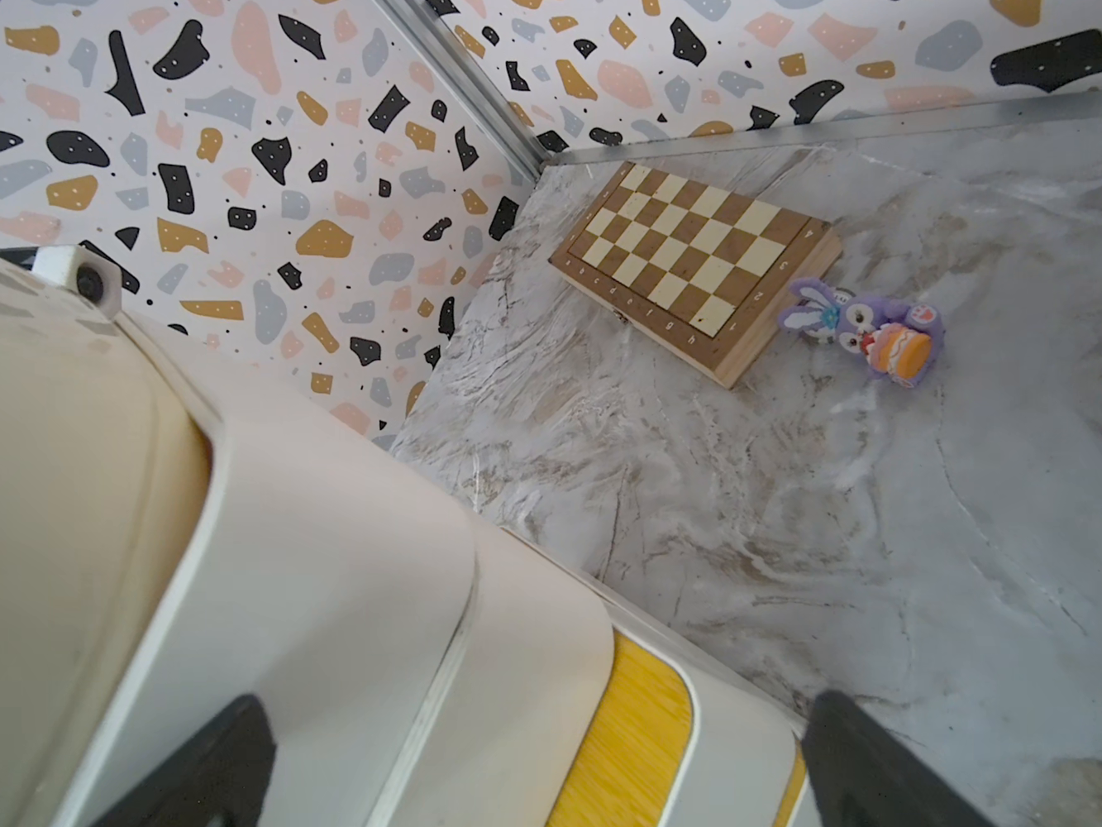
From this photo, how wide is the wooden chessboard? 0.123 metres
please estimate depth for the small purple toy 0.304 metres
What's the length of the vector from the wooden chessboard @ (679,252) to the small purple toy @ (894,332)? 0.180 metres
